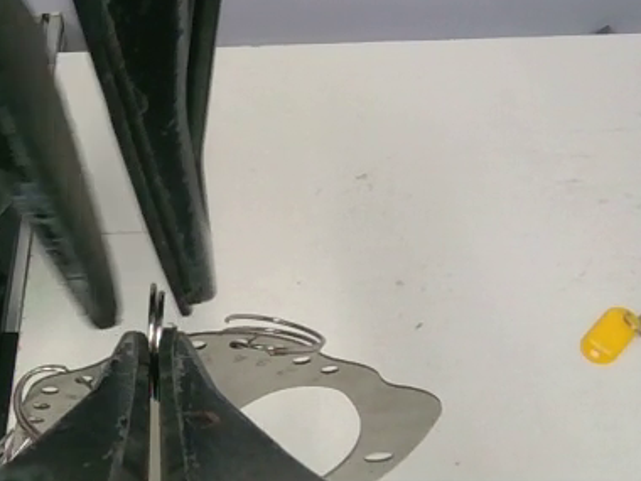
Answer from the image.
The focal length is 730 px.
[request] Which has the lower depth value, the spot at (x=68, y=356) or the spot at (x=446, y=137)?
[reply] the spot at (x=68, y=356)
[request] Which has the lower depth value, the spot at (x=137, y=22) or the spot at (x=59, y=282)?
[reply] the spot at (x=137, y=22)
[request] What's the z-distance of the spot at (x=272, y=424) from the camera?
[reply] 45.9 cm
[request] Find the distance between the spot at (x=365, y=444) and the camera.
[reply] 46.1 cm
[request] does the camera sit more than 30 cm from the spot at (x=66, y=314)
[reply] yes
